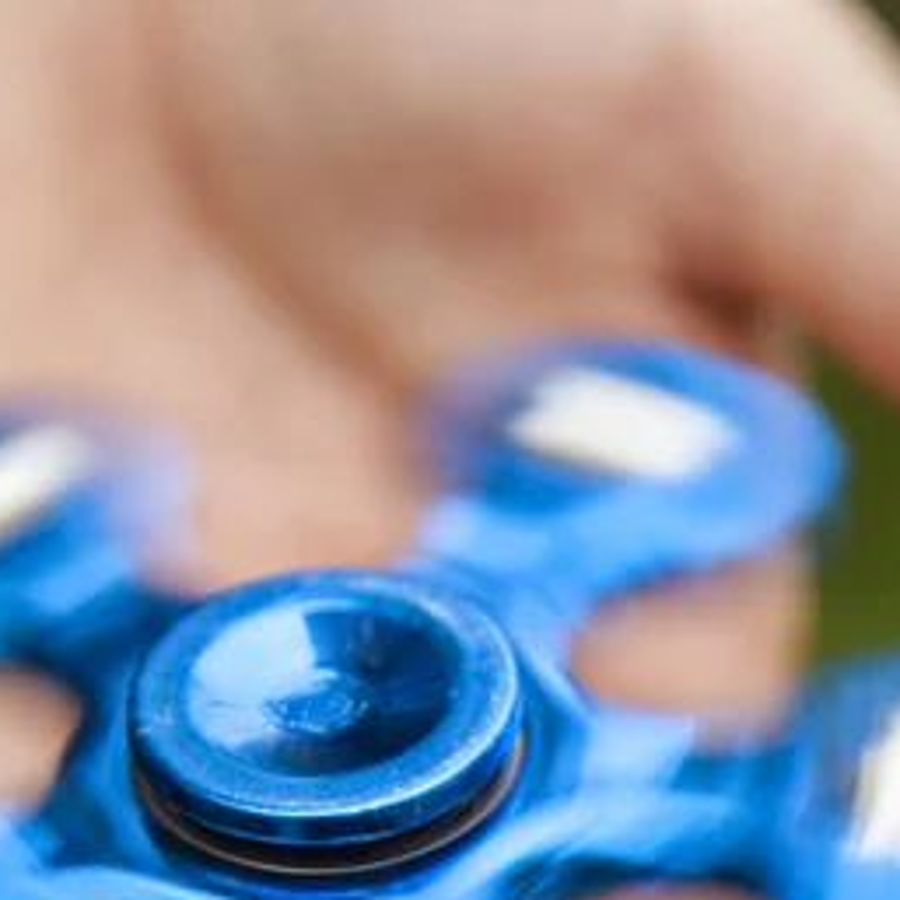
Input: How wide is the spinner center cap located at x=327, y=719, so I know how far to open the claw?
Output: 0.7 inches
Input: Depth reading at the spinner center cap located at x=327, y=719?
Output: 8.2 inches
